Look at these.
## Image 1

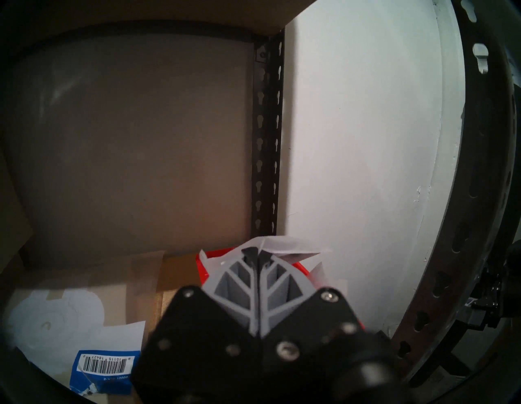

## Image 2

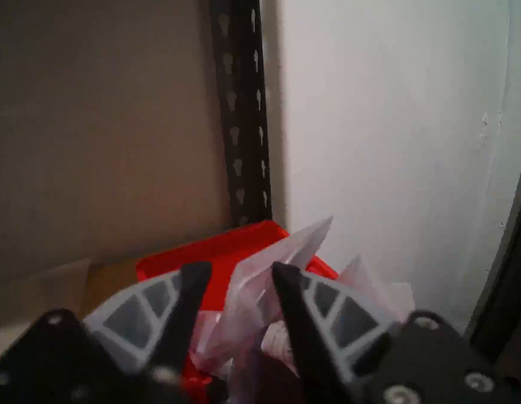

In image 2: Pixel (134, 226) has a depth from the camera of 32.0 cm.
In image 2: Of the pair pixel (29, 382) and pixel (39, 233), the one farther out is pixel (39, 233).
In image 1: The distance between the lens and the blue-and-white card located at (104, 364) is 10.8 cm.
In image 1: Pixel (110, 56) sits 22.6 cm from the camera.
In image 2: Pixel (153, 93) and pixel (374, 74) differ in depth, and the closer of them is pixel (153, 93).
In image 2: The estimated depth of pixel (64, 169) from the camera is 26.4 cm.
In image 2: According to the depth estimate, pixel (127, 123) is 27.6 cm from the camera.
